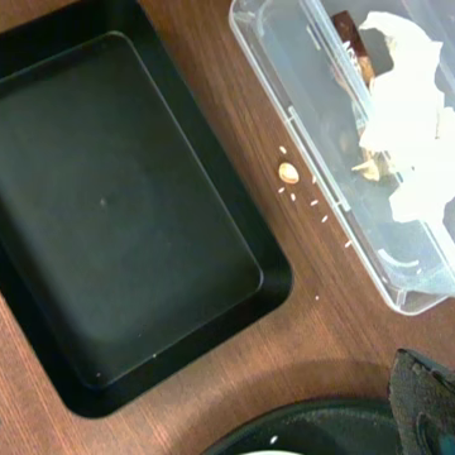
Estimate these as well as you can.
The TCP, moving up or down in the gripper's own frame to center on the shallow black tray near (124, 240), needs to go 8 cm down.
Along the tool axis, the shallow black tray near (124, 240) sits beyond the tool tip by 22 cm.
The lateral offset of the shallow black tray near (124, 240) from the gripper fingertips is 6 cm left.
